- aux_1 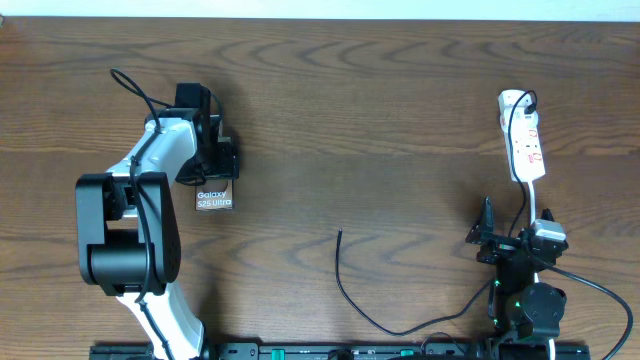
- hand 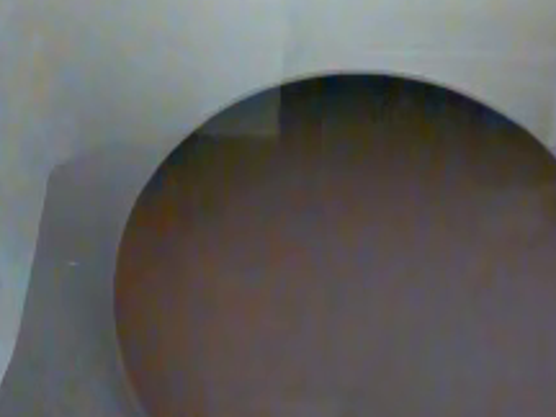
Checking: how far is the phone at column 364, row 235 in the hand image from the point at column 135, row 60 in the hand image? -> approximately 2.5 cm
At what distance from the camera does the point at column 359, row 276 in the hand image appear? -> approximately 7.6 cm
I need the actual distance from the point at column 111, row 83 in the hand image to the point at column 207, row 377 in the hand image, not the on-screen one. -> approximately 2.8 cm
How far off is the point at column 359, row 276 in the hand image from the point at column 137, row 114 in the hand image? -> approximately 2.4 cm
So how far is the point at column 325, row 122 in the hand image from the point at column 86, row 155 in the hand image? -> approximately 2.1 cm
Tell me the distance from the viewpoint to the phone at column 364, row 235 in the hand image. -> approximately 7.5 cm
